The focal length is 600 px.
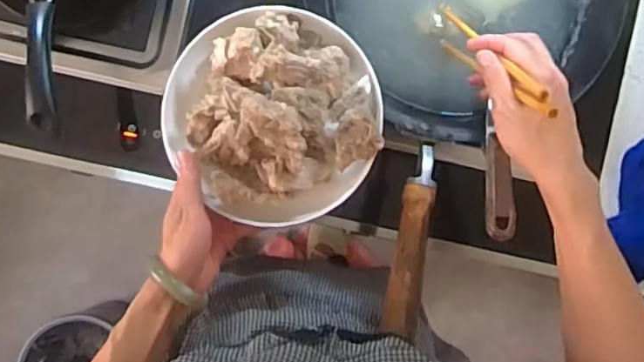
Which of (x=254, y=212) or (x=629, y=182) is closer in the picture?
(x=254, y=212)

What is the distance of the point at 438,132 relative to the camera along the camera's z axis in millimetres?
621

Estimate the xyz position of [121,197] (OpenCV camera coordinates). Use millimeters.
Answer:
(-522, 44, 1532)

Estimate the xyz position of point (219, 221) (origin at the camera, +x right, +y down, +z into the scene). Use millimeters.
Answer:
(-99, 39, 571)

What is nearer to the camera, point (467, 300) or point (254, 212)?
point (254, 212)

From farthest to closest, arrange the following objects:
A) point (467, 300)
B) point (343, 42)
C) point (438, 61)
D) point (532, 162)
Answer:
point (467, 300) > point (438, 61) > point (343, 42) > point (532, 162)

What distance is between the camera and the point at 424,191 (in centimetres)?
57.9

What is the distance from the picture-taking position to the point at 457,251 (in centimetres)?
150.0

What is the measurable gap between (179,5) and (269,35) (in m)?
0.235

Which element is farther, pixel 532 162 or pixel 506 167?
pixel 506 167

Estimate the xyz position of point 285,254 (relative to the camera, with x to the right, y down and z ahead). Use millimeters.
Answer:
(-92, 183, 1487)

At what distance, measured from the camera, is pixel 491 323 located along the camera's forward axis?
1.498m

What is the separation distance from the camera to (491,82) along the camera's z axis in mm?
523

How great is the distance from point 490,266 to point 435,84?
920mm

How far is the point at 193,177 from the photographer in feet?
1.731

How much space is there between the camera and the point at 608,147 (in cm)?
74.1

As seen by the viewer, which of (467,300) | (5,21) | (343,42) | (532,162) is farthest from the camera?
(467,300)

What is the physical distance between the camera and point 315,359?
0.460 metres

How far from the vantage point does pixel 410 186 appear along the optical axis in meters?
0.581

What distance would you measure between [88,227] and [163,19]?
96.5 cm

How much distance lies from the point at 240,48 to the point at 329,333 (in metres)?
0.256

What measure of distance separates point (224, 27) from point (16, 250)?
1336 millimetres
